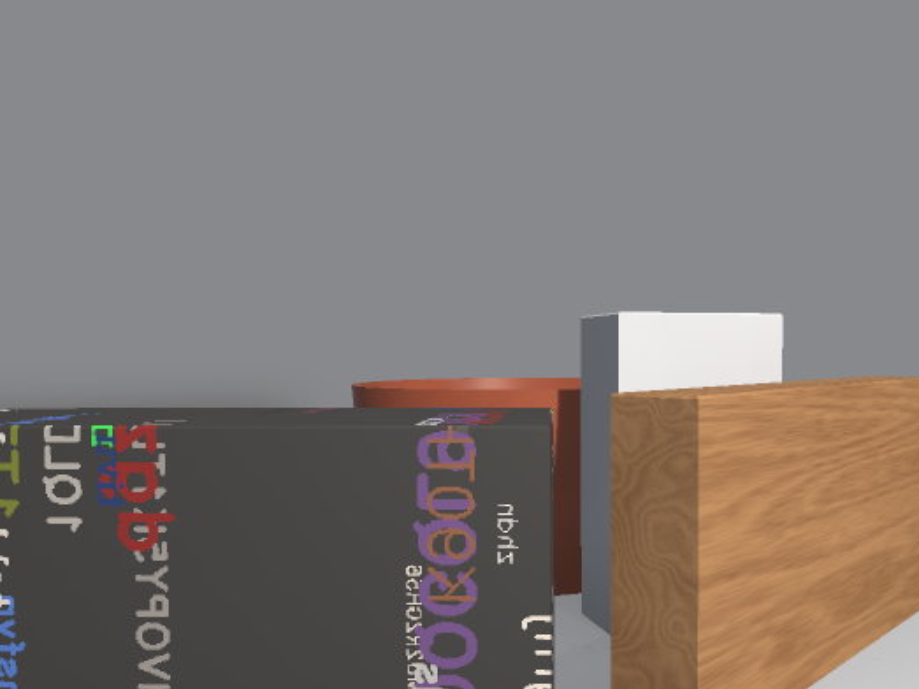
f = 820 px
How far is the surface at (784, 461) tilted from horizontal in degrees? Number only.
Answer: 90
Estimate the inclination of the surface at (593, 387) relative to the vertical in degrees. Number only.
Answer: 0
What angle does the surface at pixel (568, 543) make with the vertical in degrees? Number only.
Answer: 13
